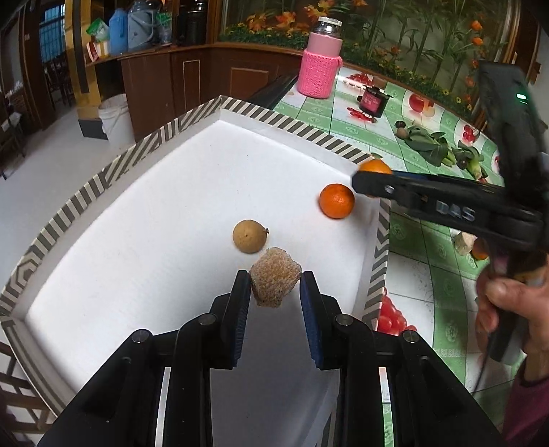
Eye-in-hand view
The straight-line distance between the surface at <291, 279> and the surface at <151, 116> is 1581 millimeters.
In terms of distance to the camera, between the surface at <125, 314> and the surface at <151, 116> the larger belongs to the surface at <151, 116>.
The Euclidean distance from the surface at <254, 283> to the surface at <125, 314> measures 94 millimeters.
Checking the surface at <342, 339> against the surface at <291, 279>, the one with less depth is the surface at <342, 339>.
